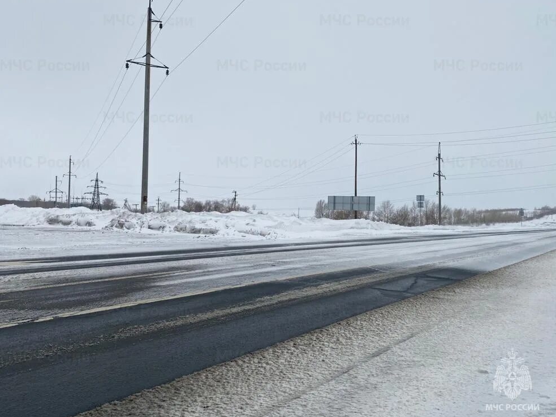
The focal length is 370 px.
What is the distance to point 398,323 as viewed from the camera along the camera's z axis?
14.5 ft

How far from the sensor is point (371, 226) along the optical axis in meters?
37.8

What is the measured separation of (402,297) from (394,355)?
2.63 m

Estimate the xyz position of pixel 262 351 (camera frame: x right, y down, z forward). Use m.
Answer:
(-0.14, 1.32, 3.43)

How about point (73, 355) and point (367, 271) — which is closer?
point (73, 355)

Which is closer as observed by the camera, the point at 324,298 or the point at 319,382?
the point at 319,382

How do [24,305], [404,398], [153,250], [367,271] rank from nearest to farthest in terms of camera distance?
[404,398], [24,305], [367,271], [153,250]

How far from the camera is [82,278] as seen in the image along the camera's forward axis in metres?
6.92

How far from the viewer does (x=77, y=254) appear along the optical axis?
10.9 m

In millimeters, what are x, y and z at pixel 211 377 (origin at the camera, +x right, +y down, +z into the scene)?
(-508, 1296, 2872)

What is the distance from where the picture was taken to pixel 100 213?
2653 centimetres

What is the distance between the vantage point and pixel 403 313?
4.92 m

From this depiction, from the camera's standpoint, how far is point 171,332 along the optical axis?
12.8ft

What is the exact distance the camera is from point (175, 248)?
13588mm

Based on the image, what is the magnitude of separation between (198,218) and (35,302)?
1896 centimetres

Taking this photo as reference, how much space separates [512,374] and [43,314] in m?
4.95

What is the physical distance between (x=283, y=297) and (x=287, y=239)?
599 inches

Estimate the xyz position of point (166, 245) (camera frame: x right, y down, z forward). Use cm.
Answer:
(-442, 146, 1480)

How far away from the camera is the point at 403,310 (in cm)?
507

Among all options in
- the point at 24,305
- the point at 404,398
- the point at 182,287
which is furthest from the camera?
the point at 182,287

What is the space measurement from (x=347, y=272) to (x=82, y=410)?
21.1 ft

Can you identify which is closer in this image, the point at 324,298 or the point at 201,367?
the point at 201,367

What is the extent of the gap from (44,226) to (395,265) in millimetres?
24463
